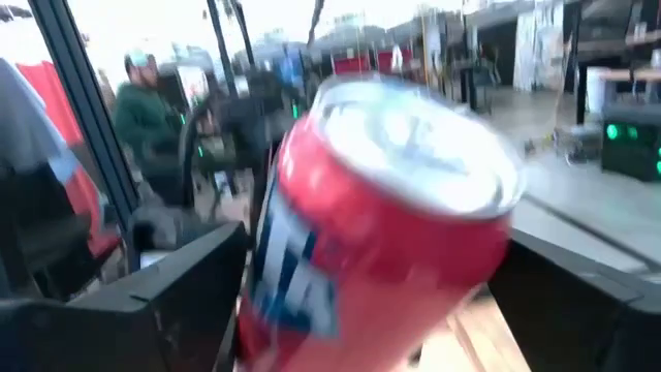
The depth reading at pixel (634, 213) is 2.4m.
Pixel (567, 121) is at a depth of 3.9m.
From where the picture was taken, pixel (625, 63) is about 3.2m away.
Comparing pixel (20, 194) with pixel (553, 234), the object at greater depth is pixel (553, 234).
